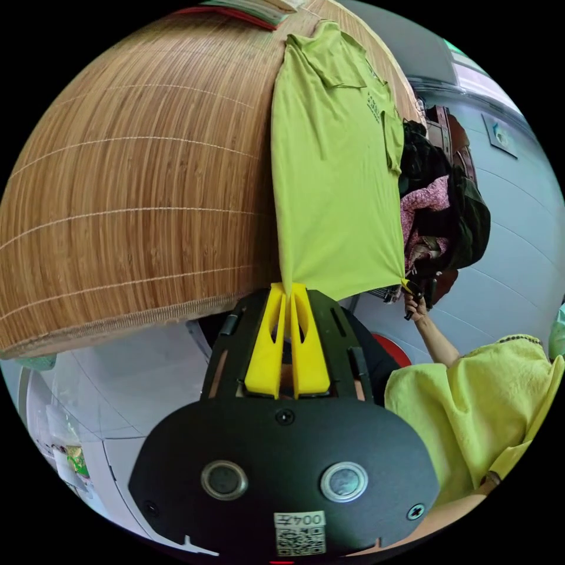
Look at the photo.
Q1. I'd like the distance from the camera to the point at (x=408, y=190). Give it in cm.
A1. 57.6 centimetres.

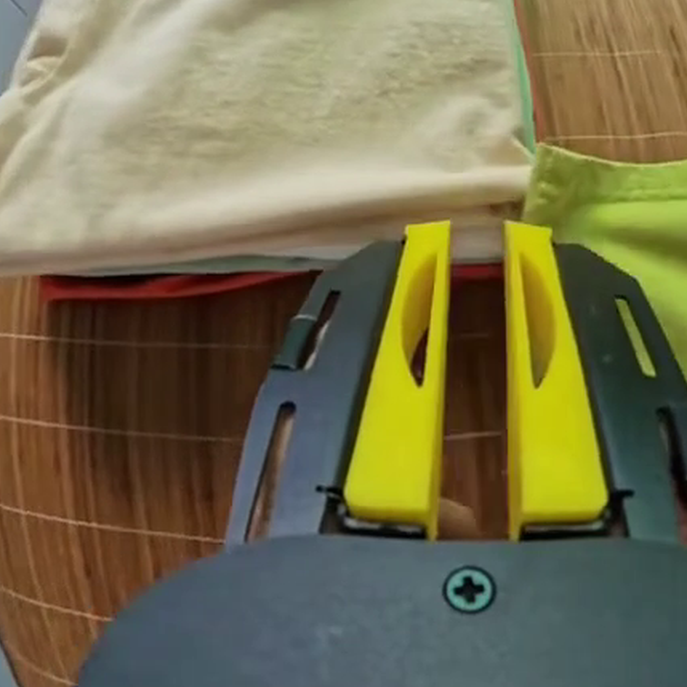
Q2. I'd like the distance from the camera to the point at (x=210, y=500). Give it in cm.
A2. 27.8 centimetres.

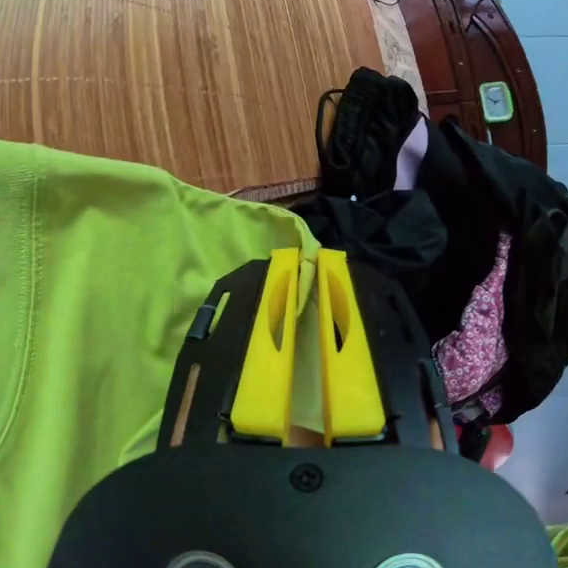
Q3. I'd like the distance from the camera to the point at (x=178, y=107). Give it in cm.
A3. 16.6 centimetres.

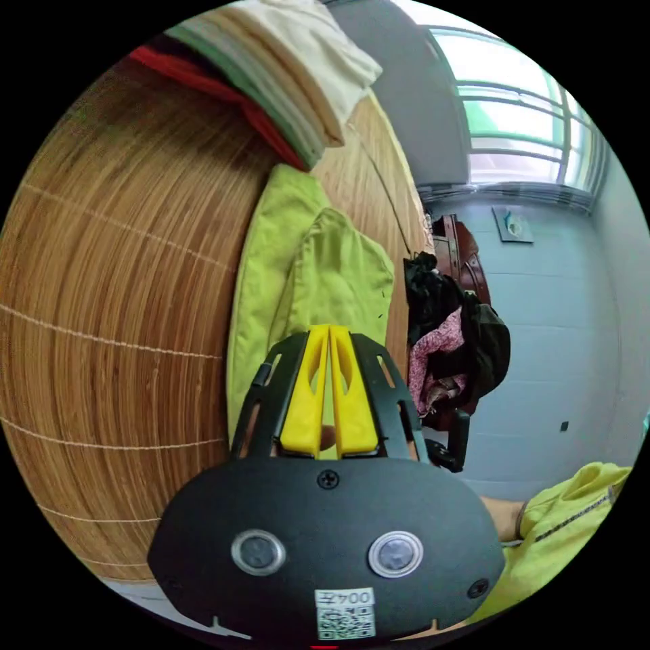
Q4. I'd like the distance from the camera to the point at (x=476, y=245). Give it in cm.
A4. 173.9 centimetres.

